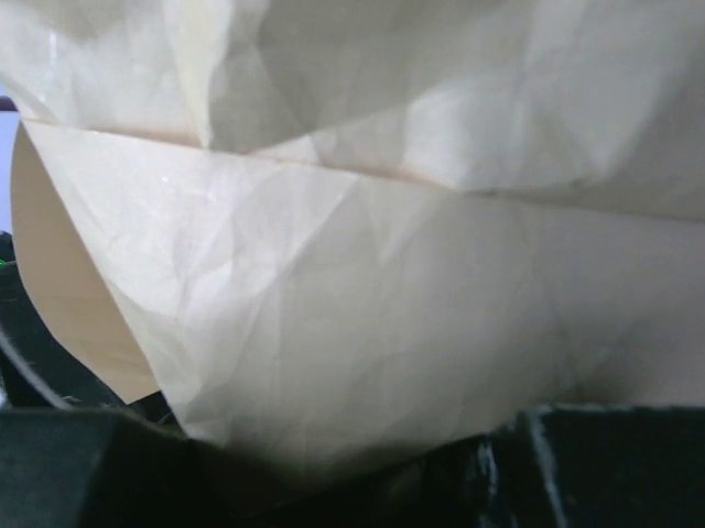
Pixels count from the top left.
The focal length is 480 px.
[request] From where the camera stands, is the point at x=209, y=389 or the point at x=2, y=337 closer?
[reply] the point at x=209, y=389
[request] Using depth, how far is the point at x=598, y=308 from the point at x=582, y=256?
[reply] 8 mm
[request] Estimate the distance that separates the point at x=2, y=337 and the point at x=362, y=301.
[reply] 145 mm
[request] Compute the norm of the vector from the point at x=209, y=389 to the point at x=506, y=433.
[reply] 46 mm
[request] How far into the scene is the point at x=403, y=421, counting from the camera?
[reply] 68 mm
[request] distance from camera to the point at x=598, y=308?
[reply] 63 mm
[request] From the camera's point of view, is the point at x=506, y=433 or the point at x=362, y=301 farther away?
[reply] the point at x=362, y=301
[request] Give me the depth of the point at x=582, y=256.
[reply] 62 mm
